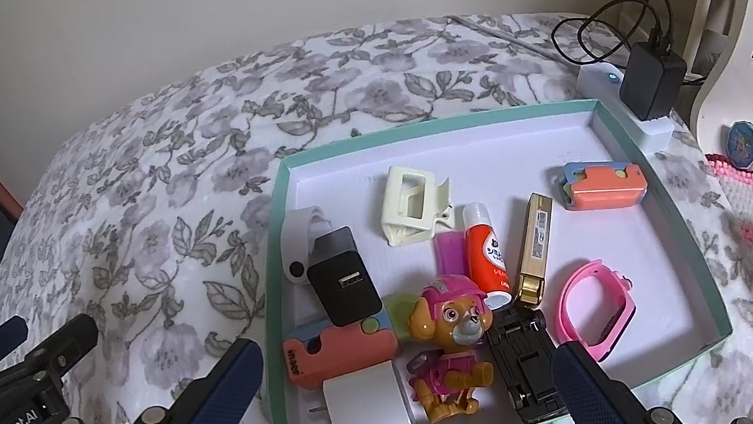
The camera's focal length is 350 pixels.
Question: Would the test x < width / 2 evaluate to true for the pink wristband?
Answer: no

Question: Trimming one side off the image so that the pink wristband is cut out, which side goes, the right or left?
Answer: right

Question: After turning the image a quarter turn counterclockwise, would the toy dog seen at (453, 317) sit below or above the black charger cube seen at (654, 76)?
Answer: below

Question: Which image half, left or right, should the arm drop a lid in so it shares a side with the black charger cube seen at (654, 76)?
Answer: right

